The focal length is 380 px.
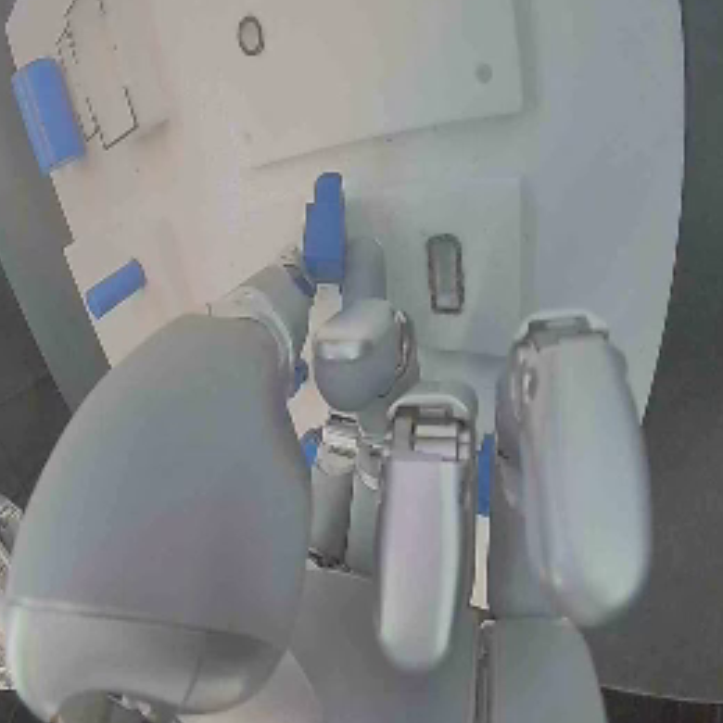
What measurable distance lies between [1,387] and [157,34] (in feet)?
3.33

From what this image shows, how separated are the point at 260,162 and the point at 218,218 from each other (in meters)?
0.04

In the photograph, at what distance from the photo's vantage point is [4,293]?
0.69 meters

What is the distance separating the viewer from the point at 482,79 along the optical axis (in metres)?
0.10

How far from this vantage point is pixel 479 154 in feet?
0.37

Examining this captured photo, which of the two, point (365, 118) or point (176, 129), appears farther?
point (176, 129)

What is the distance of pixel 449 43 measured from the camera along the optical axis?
0.10 meters

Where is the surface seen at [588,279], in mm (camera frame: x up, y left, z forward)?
(21, -76, 116)

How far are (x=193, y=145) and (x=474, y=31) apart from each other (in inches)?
5.22

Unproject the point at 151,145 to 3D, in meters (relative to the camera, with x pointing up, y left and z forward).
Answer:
(0.095, 0.111, 0.171)

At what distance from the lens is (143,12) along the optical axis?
130mm

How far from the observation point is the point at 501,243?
0.12 metres

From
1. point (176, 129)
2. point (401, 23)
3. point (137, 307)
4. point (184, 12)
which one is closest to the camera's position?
point (401, 23)

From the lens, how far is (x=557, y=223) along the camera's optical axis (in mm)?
113

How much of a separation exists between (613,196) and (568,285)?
0.03m

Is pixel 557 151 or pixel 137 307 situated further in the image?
pixel 137 307

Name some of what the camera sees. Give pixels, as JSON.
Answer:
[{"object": "peg", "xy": [329, 223]}]

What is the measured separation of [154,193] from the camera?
0.18 metres
